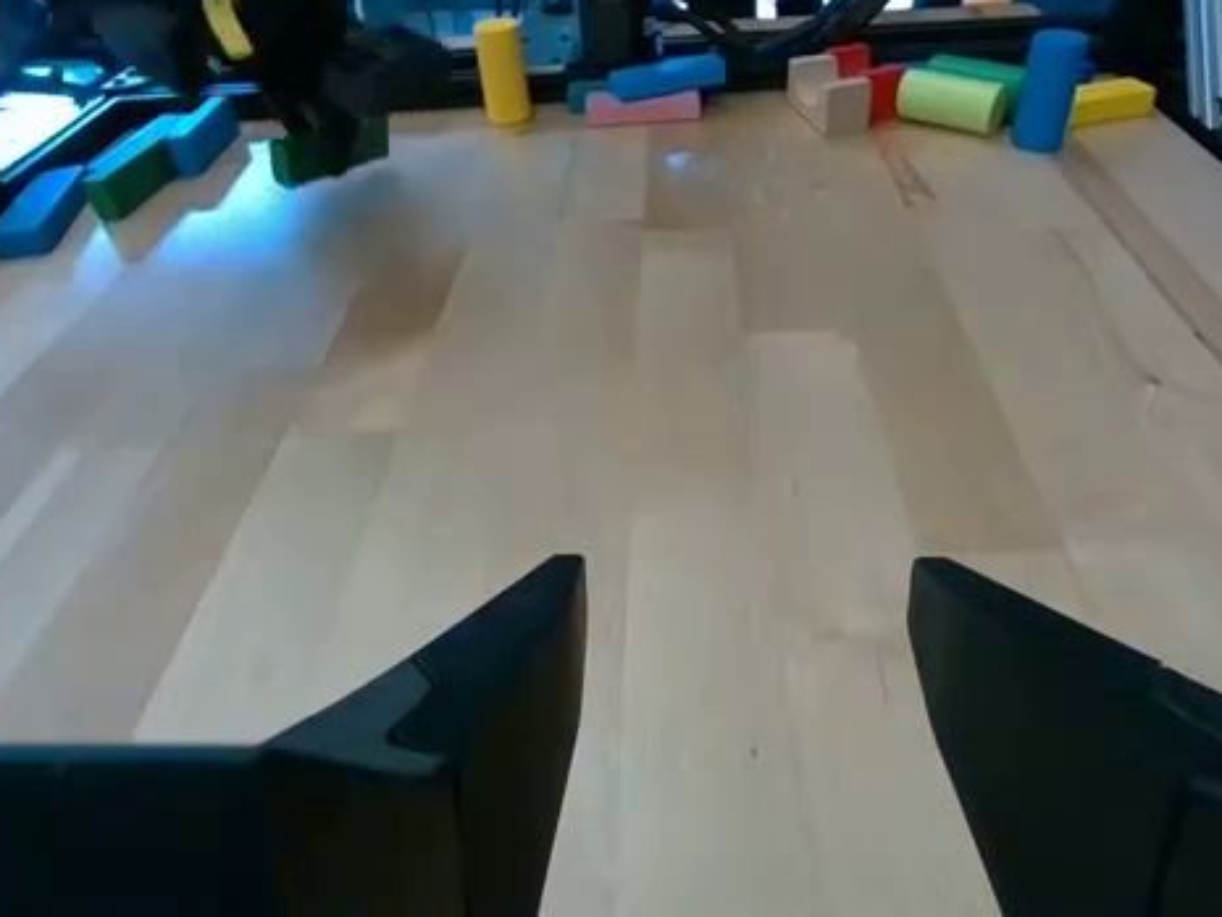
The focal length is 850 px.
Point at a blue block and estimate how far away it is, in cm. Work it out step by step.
Location: (650, 80)
Opposite edges: (608, 87), (724, 68)
Span in the image = sqrt((724 - 608)^2 + (87 - 68)^2) = 118 px
True span: about 7.9 cm
Distance = focal length * true span / span in the image = 850 * 7.9 / 118 = 56.9 cm
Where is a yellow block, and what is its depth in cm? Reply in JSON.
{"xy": [497, 40], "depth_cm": 54.0}
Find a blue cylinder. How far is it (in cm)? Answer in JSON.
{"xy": [1057, 48], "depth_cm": 45.9}
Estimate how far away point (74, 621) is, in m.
0.268
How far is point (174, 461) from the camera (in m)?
0.325
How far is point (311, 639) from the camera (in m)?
0.257
